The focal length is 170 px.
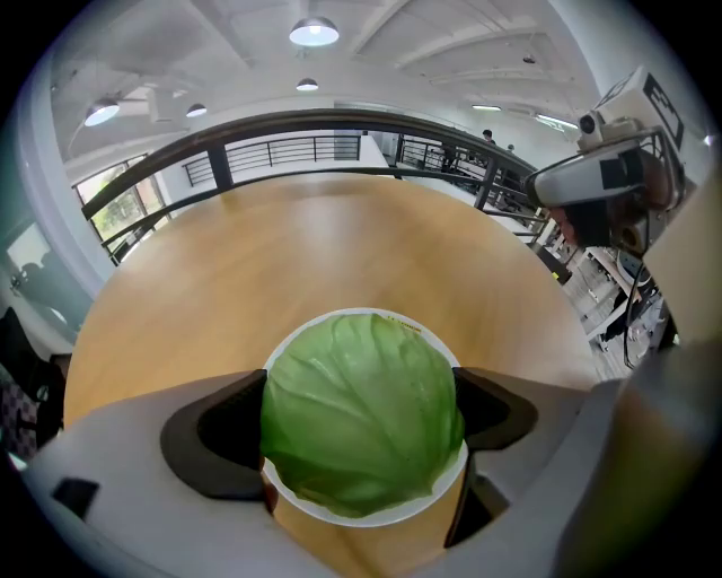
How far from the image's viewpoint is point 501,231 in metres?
0.305

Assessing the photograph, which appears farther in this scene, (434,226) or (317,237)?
(434,226)

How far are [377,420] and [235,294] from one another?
19.0 cm

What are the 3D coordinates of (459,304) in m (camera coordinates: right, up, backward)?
(0.108, -0.020, -0.168)

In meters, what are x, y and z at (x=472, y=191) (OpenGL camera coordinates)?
(2.618, 2.209, -3.224)

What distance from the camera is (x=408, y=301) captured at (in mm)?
168

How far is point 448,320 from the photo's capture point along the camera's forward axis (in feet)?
0.506

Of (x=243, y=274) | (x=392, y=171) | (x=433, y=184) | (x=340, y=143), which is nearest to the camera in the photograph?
(x=243, y=274)

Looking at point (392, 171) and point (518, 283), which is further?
point (392, 171)

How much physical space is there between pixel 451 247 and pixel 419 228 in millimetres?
66

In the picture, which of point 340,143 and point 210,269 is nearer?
point 210,269

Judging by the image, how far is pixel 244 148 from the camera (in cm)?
405.4

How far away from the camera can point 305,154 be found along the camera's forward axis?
16.070 feet

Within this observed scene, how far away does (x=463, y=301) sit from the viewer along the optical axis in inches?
6.68

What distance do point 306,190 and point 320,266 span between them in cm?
32.6

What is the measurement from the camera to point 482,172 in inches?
105.58

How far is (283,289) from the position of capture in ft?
0.572

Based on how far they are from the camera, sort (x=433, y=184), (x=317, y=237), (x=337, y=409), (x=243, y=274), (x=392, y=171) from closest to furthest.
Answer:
(x=337, y=409), (x=243, y=274), (x=317, y=237), (x=392, y=171), (x=433, y=184)

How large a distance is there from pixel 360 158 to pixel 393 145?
1427mm

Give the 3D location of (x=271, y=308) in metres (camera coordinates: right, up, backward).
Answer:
(-0.088, -0.023, -0.157)

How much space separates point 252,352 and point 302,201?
0.336 m

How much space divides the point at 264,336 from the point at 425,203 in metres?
0.415

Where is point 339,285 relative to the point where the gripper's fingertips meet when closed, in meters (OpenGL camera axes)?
(-0.030, 0.055, -0.071)

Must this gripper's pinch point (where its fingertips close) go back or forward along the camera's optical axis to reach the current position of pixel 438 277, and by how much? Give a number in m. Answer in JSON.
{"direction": "forward", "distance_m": 0.085}

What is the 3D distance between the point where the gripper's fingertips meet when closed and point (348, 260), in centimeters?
13.4

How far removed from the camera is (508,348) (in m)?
0.131

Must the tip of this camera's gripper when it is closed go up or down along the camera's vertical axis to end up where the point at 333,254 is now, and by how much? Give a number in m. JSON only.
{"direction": "up", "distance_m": 0.095}
